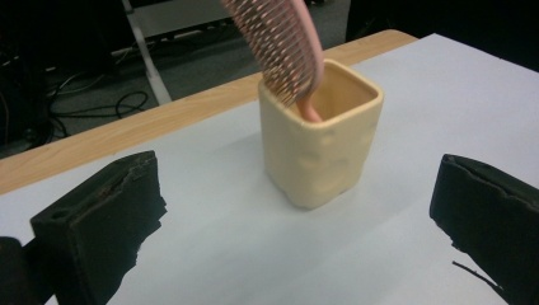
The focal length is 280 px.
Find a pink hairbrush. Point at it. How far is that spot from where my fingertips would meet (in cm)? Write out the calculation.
Where the fingertips would meet: pixel (293, 171), depth ≈ 11.4 cm
Pink hairbrush: pixel (273, 22), depth ≈ 16.4 cm
Forward = object depth - fingertip depth = 16.4 - 11.4 = 5.0 cm
Right of the fingertips ≈ -0.7 cm
Down from the fingertips ≈ -8.6 cm
Straight-line distance = sqrt(forward^2 + right^2 + down^2) = sqrt(5.0^2 + (-0.7)^2 + (-8.6)^2) = 10.0 cm
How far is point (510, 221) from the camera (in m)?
0.07
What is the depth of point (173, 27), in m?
1.52
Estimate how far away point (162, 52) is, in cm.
186.4
